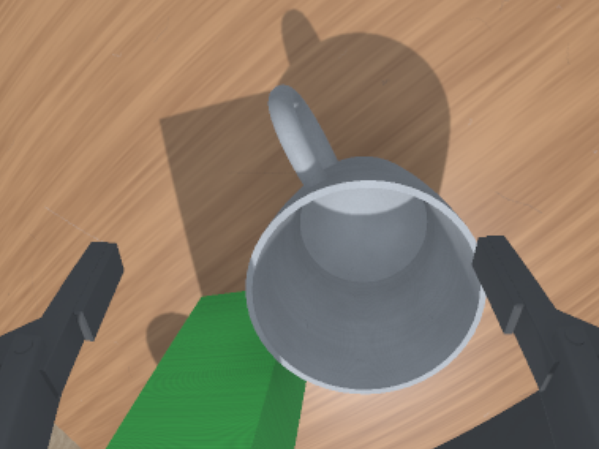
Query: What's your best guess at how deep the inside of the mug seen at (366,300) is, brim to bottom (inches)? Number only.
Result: 3.4
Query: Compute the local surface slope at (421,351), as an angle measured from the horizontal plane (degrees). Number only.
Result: 86
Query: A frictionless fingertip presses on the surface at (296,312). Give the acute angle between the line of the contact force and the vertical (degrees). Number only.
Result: 85
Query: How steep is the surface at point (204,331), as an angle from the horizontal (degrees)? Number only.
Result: 90
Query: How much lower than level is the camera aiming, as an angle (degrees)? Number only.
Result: 69
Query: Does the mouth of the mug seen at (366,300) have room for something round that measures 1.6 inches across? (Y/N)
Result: Y
